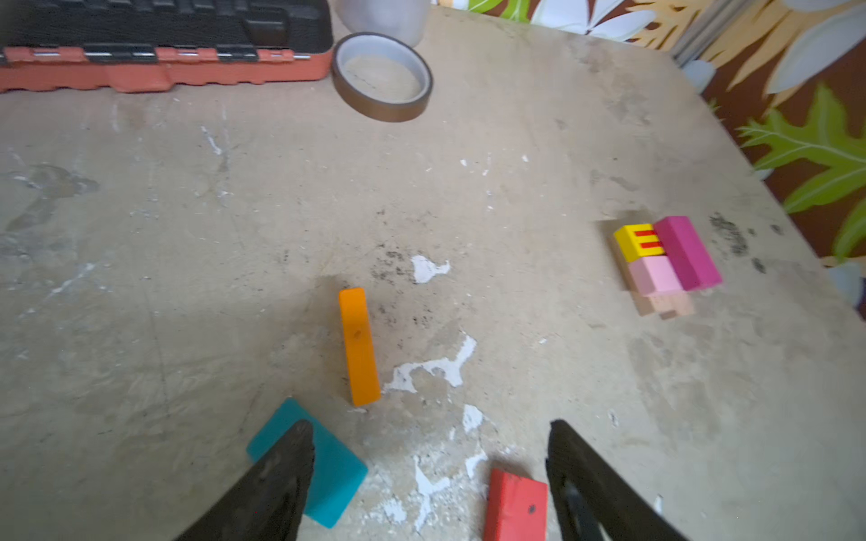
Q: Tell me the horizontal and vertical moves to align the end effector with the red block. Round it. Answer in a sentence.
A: Before approaching the red block, the arm must first move 0.05 m to the right and 0.10 m down.
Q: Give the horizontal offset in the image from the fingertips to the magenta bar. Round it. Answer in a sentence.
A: The left/right displacement of the magenta bar relative to the tool tip is 0.21 m to the right.
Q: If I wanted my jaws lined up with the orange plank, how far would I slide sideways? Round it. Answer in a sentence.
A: In the left-right direction, the orange plank is displaced from the claw by 0.04 m to the left.
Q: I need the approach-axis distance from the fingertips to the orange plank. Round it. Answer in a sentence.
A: The forward distance from the fingertips along the approach axis to the orange plank is 0.07 m.
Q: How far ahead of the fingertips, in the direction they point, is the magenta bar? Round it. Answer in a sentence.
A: The axial distance from the jaws to the magenta bar is 0.16 m.
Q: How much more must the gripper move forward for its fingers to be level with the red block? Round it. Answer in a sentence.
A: The forward offset of the red block from the gripper's fingertips along the gripper's pointing direction is 0.03 m.
